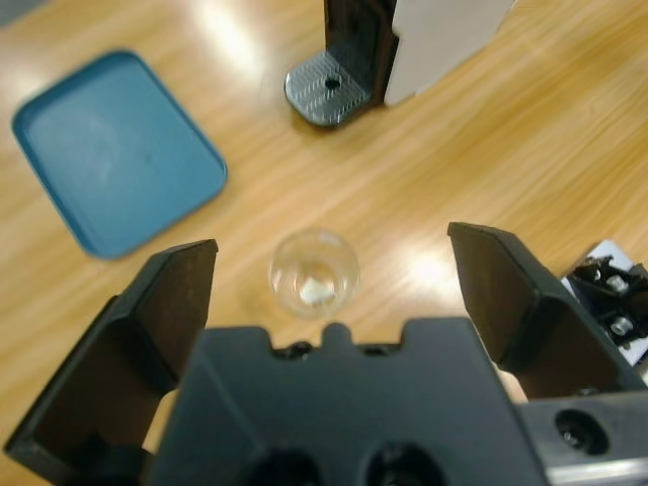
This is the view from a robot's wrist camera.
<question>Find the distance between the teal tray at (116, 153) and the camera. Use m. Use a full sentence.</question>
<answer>The distance from the camera to the teal tray at (116, 153) is 0.333 m.</answer>
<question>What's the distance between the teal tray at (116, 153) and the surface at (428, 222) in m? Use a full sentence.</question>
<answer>The vector from the teal tray at (116, 153) to the surface at (428, 222) has a length of 0.355 m.</answer>
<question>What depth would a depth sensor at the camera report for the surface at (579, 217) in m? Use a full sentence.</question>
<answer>Along the camera's viewing axis, the surface at (579, 217) is 0.340 m out.</answer>
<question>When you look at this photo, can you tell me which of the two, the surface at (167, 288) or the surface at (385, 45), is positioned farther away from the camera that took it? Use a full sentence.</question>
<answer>Between the surface at (385, 45) and the surface at (167, 288), the one that lies farther from the camera is the surface at (385, 45).</answer>
